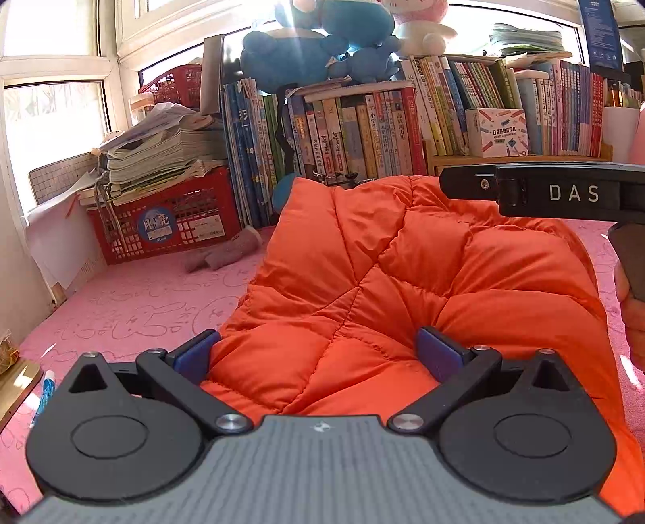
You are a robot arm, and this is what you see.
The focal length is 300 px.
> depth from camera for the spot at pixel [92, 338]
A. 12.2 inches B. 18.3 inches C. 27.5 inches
A
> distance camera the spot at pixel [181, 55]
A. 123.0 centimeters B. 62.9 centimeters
B
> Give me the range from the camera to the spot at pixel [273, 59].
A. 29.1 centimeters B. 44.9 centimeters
B
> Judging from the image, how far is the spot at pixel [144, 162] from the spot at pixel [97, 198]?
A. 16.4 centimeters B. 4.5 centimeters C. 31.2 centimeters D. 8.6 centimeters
A
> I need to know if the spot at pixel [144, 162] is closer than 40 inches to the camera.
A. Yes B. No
A
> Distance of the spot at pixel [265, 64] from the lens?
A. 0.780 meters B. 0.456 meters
B
